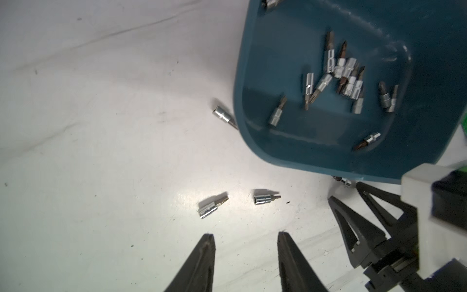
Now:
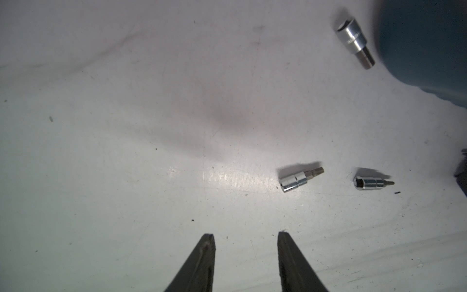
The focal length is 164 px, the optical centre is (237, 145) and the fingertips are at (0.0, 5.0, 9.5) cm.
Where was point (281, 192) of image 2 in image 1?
[201, 214]
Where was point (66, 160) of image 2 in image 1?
[18, 214]
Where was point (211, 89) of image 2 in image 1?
[134, 151]
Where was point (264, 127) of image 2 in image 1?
[178, 171]
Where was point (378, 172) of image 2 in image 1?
[269, 190]
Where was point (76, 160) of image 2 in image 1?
[27, 213]
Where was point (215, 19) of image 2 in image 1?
[130, 110]
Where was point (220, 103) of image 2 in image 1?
[142, 159]
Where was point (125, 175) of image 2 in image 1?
[71, 218]
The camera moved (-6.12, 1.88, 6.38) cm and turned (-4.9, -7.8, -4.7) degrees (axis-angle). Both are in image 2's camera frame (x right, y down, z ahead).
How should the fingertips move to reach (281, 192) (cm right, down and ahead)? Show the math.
In image 1: (201, 214)
Lens distortion: small
Without the rotation = (201, 214) rotated by (4.9, 7.8, 4.7) degrees = (220, 195)
Shift in x = 220 - 281 = -61 px
Pixels from centre = 220 - 237 = -17 px
Depth = (focal length * move right - pixels from centre * move ahead) / shift = (164 * (-6.12) - (-17) * 6.38) / (-61) = (-1003.68 - (-108.46)) / (-61) = -895.22 / (-61) = 14.7 cm
Right of the camera ≈ 3.9 cm
Down from the camera ≈ 3.9 cm
From the fingertips = (right, down, depth) - fingertips = (3.9, 3.9, 14.7) - (0.0, 5.0, 9.5) = (3.9, -1.1, 5.2) cm
Would closing now pinch that exact spot? no
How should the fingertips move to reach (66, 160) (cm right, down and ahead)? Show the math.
In image 1: (18, 214)
Lens distortion: small, but non-square pixels can throw off triangulation
Estimated depth ≈ 11.8 cm
Right of the camera = (x - centre x) * depth / focal length = (66 - 237) * 11.8 / 164 = -12.3 cm
Down from the camera = (y - centre y) * depth / focal length = (160 - 145) * 11.8 / 164 = 1.1 cm
From the fingertips = (right, down, depth) - fingertips = (-12.3, 1.1, 11.8) - (0.0, 5.0, 9.5) = (-12.3, -3.9, 2.3) cm
Would closing now pinch that exact spot? no
